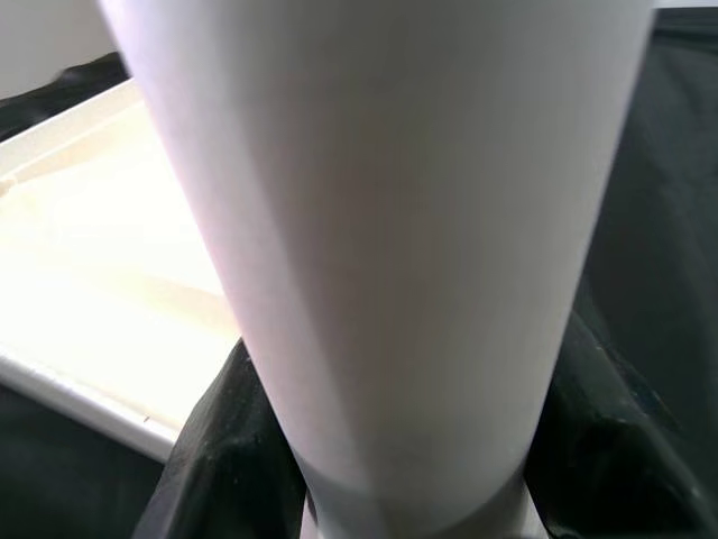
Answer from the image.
<question>So which is further, the spot at pixel (254,157) or the spot at pixel (521,486)?</question>
<answer>spot at pixel (521,486)</answer>
<question>distance the tube @ (381,225) and the spot at pixel (390,309)
Use cm. Digits only.</question>
<answer>1.0</answer>
<question>Guess how far the spot at pixel (229,394) is from the lens. Use cm. Digits only.</question>
<answer>6.2</answer>
<question>From this vantage point, how far off is the tube @ (381,225) (cm)? Digits only.</question>
<answer>4.4</answer>
<question>Give me the depth of the spot at pixel (567,413). Use cm. Digits only.</question>
<answer>5.7</answer>
<question>What depth does the camera see the spot at pixel (390,309) at (cm)? Digits only.</question>
<answer>5.0</answer>
<question>Estimate the distance between the camera and the spot at pixel (410,234). Use cm. Digits only.</question>
<answer>4.5</answer>
<question>depth of the spot at pixel (291,474)
Use cm. Digits only.</question>
<answer>6.3</answer>
